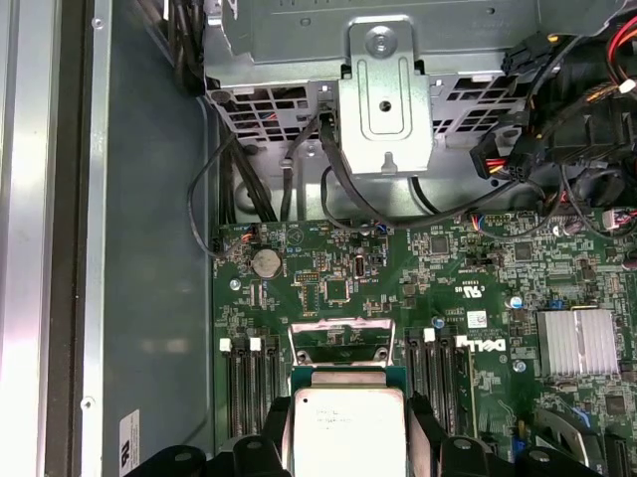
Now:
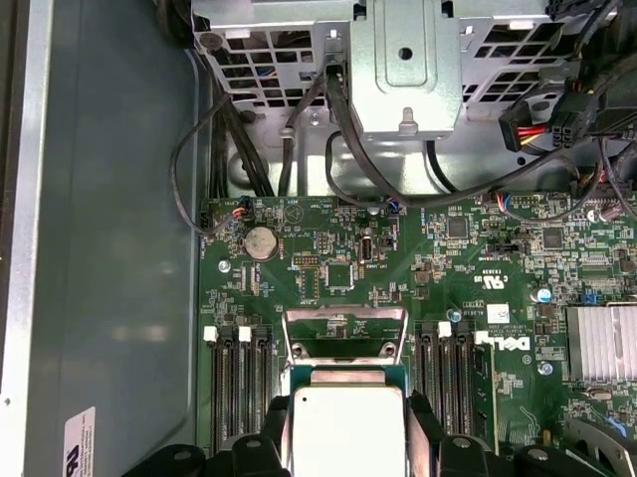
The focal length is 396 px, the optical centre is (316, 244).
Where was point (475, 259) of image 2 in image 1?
[455, 272]
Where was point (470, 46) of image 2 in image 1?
[441, 94]
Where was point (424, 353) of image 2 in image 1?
[413, 356]
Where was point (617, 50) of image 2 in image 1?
[562, 97]
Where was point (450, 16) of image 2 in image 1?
[422, 73]
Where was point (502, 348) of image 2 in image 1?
[481, 349]
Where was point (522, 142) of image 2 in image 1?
[490, 171]
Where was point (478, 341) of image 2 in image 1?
[458, 344]
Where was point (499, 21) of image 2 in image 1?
[463, 75]
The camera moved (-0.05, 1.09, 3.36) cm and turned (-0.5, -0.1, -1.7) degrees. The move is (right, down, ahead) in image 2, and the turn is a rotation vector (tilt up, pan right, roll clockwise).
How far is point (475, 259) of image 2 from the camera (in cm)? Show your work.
Same point in image 1: (455, 272)
Lens distortion: small
Without the rotation = (455, 272) rotated by (0.5, 0.1, 1.7) degrees = (455, 273)
Disparity in x = 455 - 475 = -20 px
Pixels from centre = 455 - 316 = 139 px
Depth = (focal length · move right - pixels from centre · move ahead) / disparity = (396 · (-0.05) - 139 · 3.36) / (-20) = (-19.8 - 467.04) / (-20) = -486.84 / (-20) = 24.3 cm
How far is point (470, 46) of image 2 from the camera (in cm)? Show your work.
Same point in image 1: (441, 94)
Lens distortion: small
Without the rotation = (441, 94) rotated by (0.5, 0.1, 1.7) degrees = (447, 94)
Disparity in y = 94 - 46 = 48 px
Pixels from centre = 94 - 244 = -150 px
Depth = (focal length · move down - pixels from centre · move ahead) / disparity = (396 · 1.09 - (-150) · 3.36) / 48 = (431.64 - (-504)) / 48 = 935.64 / 48 = 19.5 cm
